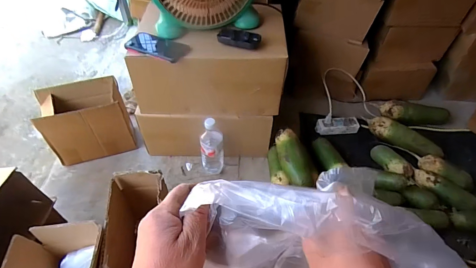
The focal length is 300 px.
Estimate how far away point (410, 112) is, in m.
1.00
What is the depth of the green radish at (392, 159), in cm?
92.9
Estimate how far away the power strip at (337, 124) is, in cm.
106.0
